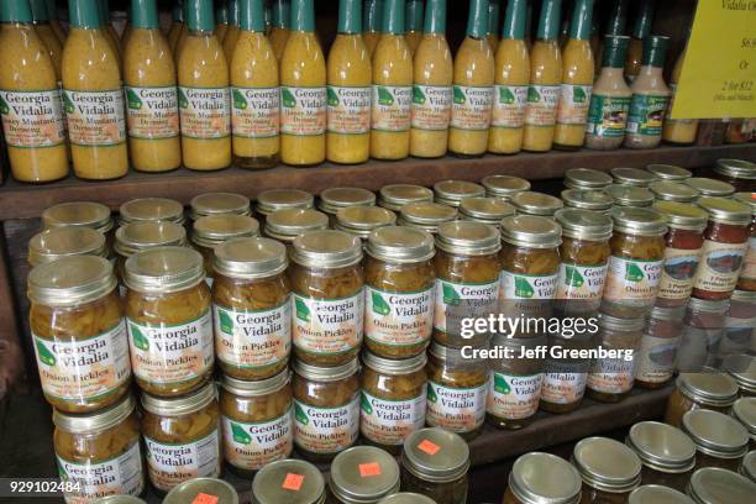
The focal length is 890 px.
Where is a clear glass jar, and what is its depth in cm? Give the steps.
Position in the image: (78, 334)
Opposite edges: (67, 257), (90, 410)
Apparent span = sqrt((90 - 67)**2 + (410 - 257)**2) = 155 px
True span ~ 13.6 cm
Depth = focal length * true span / apparent span = 890 * 13.6 / 155 = 78.1 cm
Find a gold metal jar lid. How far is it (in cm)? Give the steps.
Position in the image: (71, 281)
Opposite edges: (27, 288), (113, 274)
Apparent span = sqrt((113 - 27)**2 + (288 - 274)**2) = 87 px
True span ~ 7.5 cm
Depth = focal length * true span / apparent span = 890 * 7.5 / 87 = 76.7 cm
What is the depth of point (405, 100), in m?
1.08
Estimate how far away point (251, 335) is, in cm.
84.5
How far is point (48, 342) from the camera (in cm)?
77.4
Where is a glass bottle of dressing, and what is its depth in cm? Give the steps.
Position in the image: (649, 96)
Opposite edges: (641, 147), (657, 36)
Apparent span = sqrt((657 - 641)**2 + (147 - 36)**2) = 112 px
True span ~ 15.6 cm
Depth = focal length * true span / apparent span = 890 * 15.6 / 112 = 124.0 cm
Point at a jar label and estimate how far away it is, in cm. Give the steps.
Position in the image: (84, 365)
Opposite edges: (40, 373), (127, 356)
Apparent span = sqrt((127 - 40)**2 + (373 - 356)**2) = 89 px
True span ~ 7.9 cm
Depth = focal length * true span / apparent span = 890 * 7.9 / 89 = 79.0 cm
